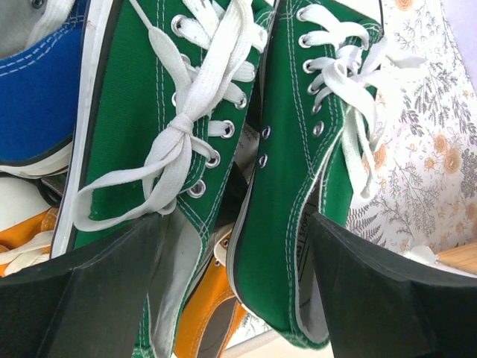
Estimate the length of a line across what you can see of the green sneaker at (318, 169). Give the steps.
Physical size ~ 7.3 cm
Opposite edges: (258, 157), (373, 180)
Apparent size = sqrt((373 - 258)**2 + (180 - 157)**2) = 117 px
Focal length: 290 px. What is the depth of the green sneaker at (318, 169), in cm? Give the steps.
Depth = focal length * physical size / apparent size = 290 * 7.3 / 117 = 18.1 cm
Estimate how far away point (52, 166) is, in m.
0.159
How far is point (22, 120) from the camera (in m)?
0.140
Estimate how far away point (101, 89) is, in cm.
13.1
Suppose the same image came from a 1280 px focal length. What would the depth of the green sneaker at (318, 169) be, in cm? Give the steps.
Depth = focal length * physical size / apparent size = 1280 * 7.3 / 117 = 79.9 cm
